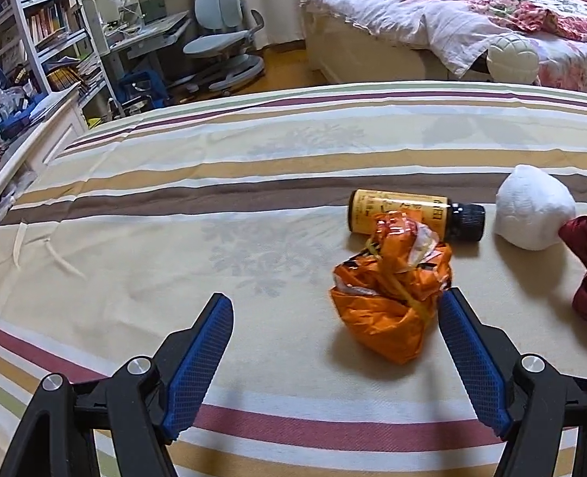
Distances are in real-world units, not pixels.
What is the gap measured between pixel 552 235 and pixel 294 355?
130 millimetres

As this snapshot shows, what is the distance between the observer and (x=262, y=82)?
2044mm

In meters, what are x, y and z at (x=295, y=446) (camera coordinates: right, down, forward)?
(-0.002, 0.082, 0.112)

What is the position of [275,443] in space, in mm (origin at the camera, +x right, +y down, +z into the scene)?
(-10, 82, 115)

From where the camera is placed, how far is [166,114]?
1.204 feet

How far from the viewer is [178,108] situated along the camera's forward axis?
372 mm

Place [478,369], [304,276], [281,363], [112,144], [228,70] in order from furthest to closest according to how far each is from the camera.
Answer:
[228,70]
[112,144]
[304,276]
[281,363]
[478,369]

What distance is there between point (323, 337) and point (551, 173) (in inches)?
7.38

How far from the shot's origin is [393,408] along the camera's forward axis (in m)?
0.11

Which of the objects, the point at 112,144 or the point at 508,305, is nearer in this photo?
the point at 508,305

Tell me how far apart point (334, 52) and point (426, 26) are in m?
1.10

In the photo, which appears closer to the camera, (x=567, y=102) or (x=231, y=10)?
(x=567, y=102)

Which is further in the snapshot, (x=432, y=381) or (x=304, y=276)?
(x=304, y=276)

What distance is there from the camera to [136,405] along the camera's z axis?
0.06m

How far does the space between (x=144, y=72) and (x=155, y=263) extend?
1.86m

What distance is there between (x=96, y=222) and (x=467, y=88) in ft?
1.21

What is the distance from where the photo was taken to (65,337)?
0.17m

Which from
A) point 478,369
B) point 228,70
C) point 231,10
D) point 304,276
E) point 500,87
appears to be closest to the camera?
point 478,369

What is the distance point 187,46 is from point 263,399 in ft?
7.78

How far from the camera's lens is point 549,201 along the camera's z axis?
117 millimetres

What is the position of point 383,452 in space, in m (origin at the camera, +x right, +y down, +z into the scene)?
(0.031, 0.082, 0.103)

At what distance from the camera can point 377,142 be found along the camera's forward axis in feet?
0.77

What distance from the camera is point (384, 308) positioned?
12.1 cm
